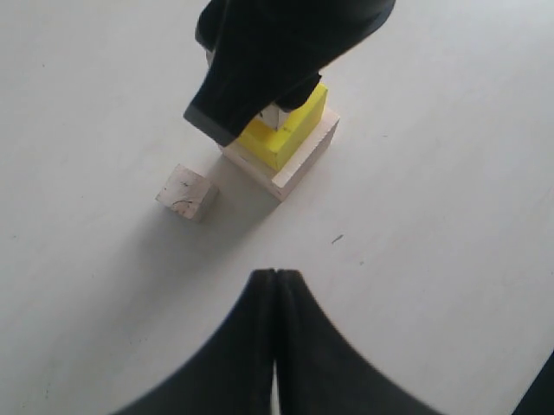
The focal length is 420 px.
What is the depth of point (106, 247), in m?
0.420
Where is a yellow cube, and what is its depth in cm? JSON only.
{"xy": [272, 146], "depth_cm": 28.8}
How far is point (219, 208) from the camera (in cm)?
42.3
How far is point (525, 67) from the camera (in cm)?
44.1
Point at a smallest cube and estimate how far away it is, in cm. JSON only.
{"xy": [187, 194], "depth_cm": 38.8}
